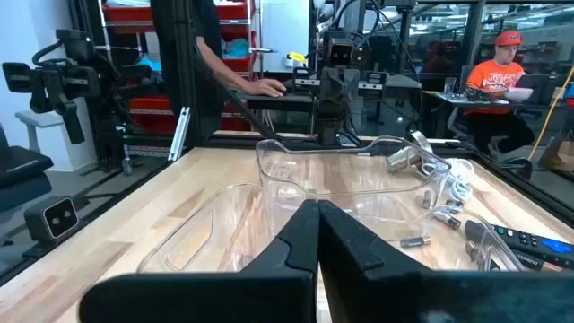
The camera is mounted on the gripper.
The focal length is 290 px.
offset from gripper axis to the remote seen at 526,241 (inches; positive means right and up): 11.5, -6.8
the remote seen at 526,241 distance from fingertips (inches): 15.9
